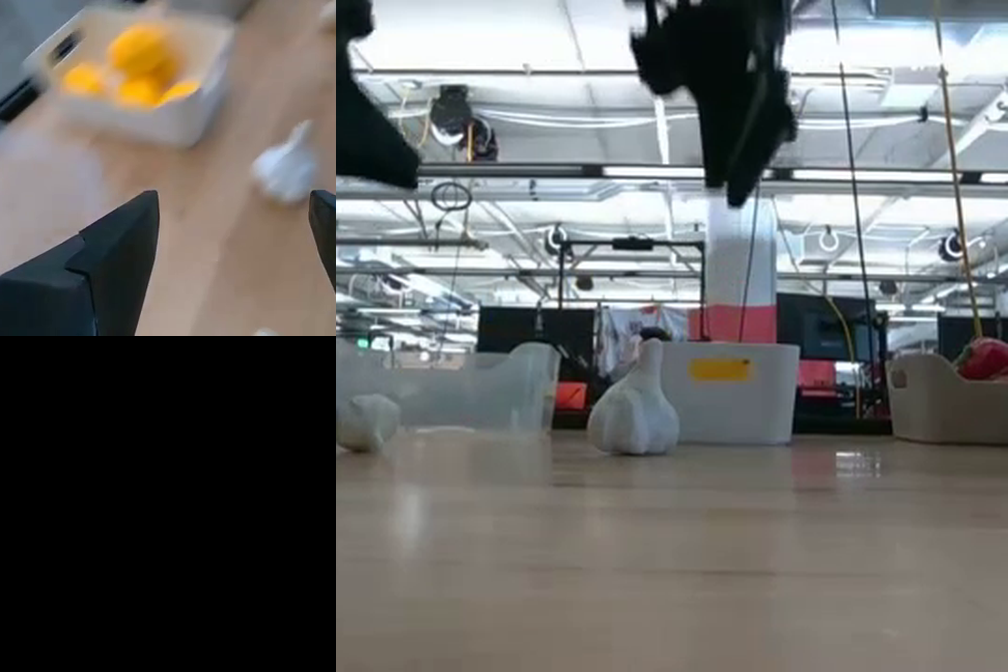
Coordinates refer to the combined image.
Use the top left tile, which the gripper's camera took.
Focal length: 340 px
Q: how far is the white tray at (x=141, y=75) off the gripper centerline, left or right in cm?
A: left by 7.9
Q: vertical distance from gripper axis to the white tray at (x=141, y=75) (gripper frame) in cm?
A: up by 0.9
Q: gripper pushed 50 cm where it points... still short of the white tray at (x=141, y=75)?
A: no
